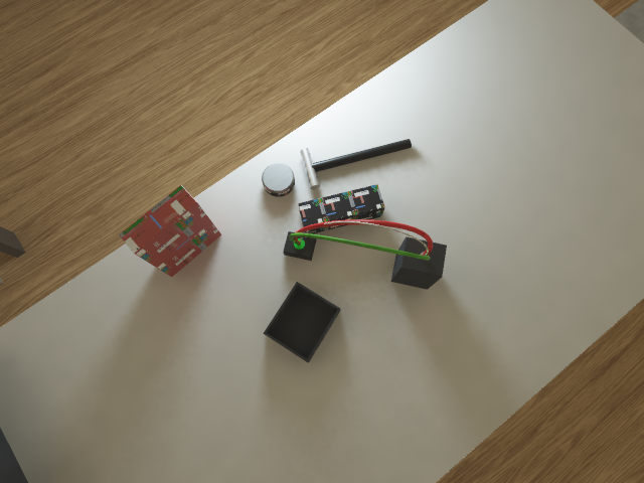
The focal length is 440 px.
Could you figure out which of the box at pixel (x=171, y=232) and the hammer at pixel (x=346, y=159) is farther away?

My answer is the hammer.

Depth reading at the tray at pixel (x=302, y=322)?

1074 mm, roughly.

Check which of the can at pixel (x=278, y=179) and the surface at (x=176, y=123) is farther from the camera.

That's the surface at (x=176, y=123).

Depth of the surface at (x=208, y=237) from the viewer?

That's 1098 mm.

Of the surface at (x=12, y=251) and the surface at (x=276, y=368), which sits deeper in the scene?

The farther one is the surface at (x=12, y=251).

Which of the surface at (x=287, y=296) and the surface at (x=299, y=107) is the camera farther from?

The surface at (x=299, y=107) sits farther back.

